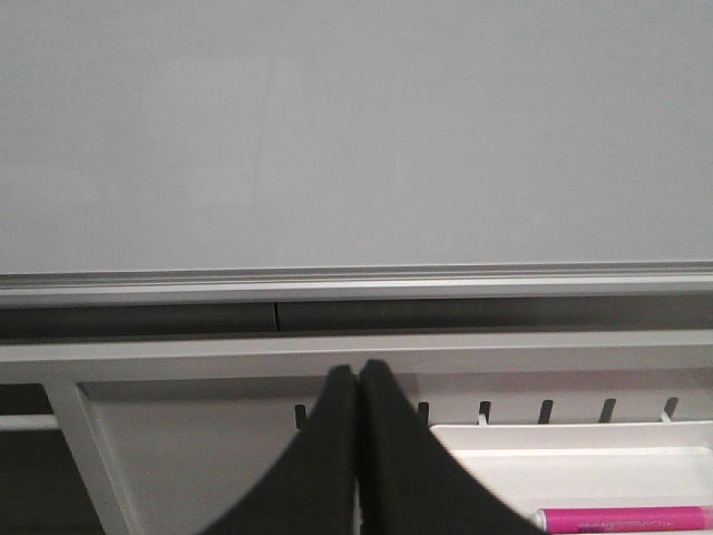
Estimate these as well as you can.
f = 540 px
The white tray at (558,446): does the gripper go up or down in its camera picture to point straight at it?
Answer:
down
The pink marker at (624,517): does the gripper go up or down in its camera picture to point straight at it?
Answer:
down
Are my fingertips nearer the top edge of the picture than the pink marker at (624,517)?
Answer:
yes
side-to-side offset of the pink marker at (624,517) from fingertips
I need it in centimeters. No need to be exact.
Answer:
right by 16 centimetres
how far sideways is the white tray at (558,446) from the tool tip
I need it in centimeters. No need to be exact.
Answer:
right by 14 centimetres
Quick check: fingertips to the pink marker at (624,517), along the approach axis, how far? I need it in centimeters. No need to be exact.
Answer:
15 centimetres
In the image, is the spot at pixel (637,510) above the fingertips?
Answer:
no
